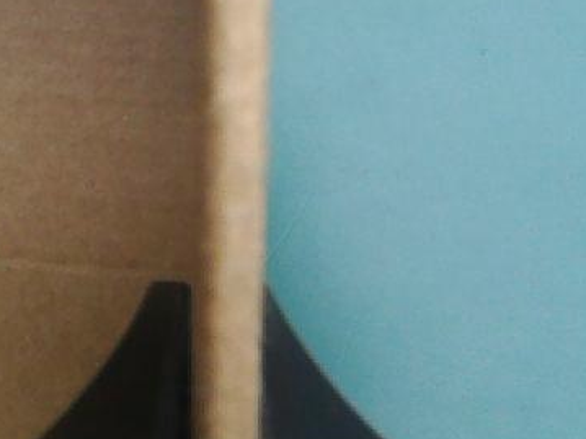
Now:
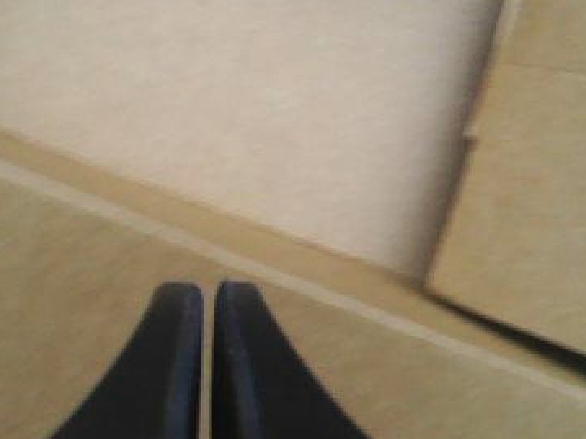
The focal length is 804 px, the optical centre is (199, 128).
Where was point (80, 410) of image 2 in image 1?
on the gripper
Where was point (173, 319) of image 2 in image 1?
on the gripper
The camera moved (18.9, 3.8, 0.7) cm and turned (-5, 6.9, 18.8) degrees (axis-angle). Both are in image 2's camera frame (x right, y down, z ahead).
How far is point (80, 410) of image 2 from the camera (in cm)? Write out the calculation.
In image 1: it moves with the camera, so can't triangulate
Depth ≈ 8.4 cm
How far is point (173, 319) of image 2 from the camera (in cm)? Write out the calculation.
In image 1: it moves with the camera, so can't triangulate
Depth ≈ 10.4 cm
